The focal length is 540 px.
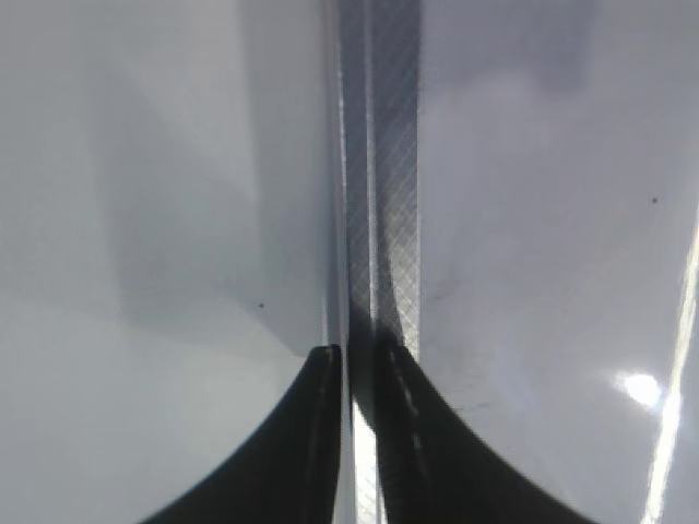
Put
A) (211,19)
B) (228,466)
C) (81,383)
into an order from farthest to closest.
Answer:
1. (81,383)
2. (211,19)
3. (228,466)

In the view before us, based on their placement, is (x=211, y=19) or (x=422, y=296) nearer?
(x=211, y=19)

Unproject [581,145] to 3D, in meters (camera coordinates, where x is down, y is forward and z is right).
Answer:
(-0.023, 0.127, 0.055)

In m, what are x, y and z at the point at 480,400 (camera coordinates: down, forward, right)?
(0.042, 0.144, 0.035)

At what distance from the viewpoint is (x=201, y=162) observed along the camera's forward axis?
11.8cm

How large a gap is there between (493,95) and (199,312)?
0.085 meters

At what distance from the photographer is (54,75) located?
108 millimetres

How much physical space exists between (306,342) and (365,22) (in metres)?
0.076

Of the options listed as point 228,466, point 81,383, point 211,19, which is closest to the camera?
point 228,466

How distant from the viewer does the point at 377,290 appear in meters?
0.130

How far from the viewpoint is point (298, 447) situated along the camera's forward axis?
7.8cm

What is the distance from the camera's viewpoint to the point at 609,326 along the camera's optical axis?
144 mm

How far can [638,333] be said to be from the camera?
146mm

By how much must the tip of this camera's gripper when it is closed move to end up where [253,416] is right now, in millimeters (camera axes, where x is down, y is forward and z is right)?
(9, 20, -28)

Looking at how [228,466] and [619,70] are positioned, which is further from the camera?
[619,70]

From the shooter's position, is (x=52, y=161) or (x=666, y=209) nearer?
(x=52, y=161)

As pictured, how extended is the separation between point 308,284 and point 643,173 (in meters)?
0.086

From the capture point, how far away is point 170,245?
12.3 cm

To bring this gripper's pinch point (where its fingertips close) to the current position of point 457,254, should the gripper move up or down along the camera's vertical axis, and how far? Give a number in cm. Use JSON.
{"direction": "up", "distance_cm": 3.3}

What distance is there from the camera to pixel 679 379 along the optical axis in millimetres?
153

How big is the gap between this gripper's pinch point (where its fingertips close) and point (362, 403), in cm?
1.5

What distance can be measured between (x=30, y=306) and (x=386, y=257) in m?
0.081

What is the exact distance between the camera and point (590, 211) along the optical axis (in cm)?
13.3

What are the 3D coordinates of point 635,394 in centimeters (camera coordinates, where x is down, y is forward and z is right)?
(4.2, 15.3, 8.0)

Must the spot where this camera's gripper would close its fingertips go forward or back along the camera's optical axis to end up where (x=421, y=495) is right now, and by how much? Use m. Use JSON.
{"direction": "back", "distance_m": 0.053}

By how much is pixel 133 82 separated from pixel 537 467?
145 millimetres
